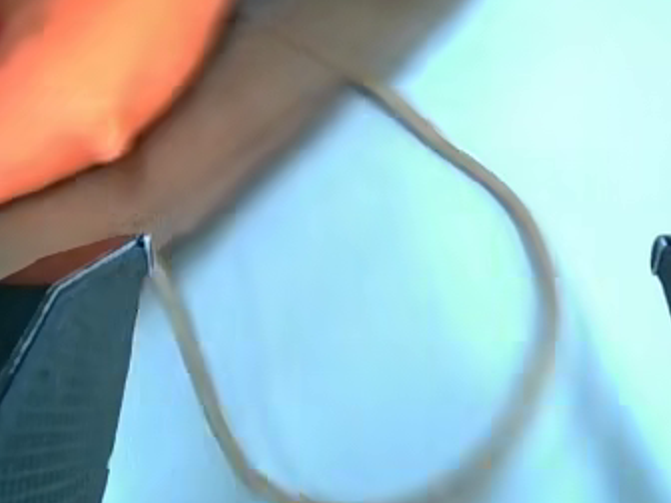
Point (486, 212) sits 16.8 centimetres from the camera.
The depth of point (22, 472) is 6.7 centimetres.
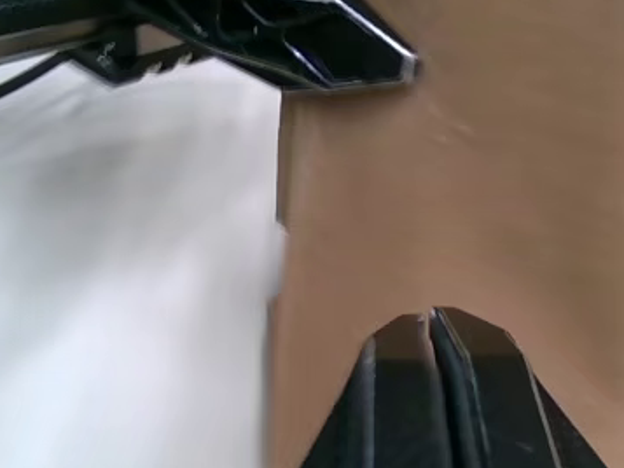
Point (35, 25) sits 16.0 centimetres from the camera.
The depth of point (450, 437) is 6.4 centimetres.
